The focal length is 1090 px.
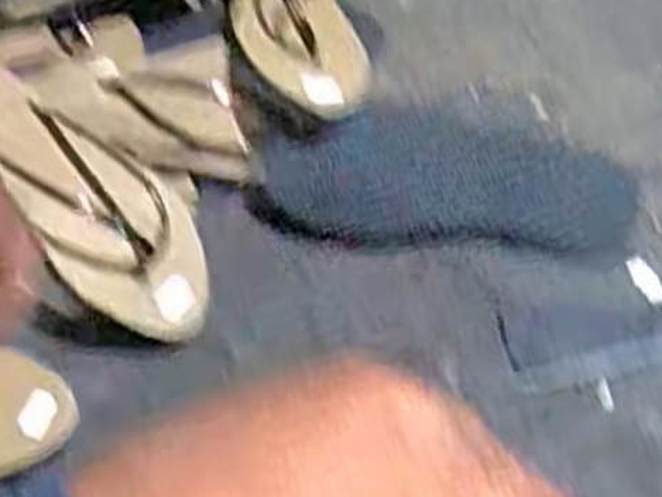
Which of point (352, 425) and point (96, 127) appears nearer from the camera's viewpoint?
point (352, 425)

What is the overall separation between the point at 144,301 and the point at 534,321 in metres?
0.245

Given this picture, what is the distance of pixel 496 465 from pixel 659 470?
1.109 ft

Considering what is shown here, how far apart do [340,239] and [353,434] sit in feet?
1.352

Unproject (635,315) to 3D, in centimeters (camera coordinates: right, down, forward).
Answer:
(19.4, 4.2, 70.6)

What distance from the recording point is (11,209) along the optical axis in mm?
634

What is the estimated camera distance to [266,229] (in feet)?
2.398

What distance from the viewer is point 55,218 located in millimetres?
644

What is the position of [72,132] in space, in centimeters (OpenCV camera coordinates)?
(-16.4, -7.4, 68.2)

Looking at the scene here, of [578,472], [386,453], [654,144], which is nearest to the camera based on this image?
[386,453]

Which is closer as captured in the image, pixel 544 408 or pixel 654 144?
pixel 544 408

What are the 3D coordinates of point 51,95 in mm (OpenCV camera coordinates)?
(-183, -100, 700)

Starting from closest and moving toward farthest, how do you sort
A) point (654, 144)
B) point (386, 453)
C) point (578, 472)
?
point (386, 453)
point (578, 472)
point (654, 144)

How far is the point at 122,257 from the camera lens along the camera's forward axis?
0.661 m

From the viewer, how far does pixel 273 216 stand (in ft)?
2.411

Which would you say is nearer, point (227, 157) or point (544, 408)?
point (544, 408)

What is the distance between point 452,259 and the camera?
71.8 centimetres

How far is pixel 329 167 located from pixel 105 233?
0.165m

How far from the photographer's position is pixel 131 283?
0.667 metres

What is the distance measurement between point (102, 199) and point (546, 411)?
0.301 m

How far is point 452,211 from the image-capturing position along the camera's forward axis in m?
0.731

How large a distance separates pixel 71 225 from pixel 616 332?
346mm

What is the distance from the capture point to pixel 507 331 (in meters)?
0.692
